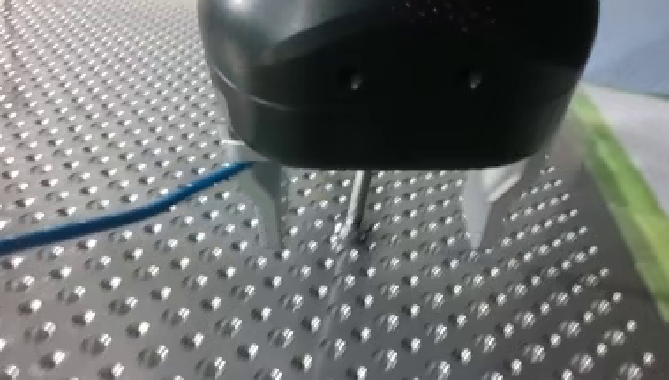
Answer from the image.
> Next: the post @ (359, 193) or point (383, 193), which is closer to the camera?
the post @ (359, 193)
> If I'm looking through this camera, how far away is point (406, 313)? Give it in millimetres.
221 millimetres
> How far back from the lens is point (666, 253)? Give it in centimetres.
30.3 centimetres
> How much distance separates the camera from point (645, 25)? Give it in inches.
30.6 inches
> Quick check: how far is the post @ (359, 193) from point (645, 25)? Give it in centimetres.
71.9 centimetres
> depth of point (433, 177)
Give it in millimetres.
338 millimetres
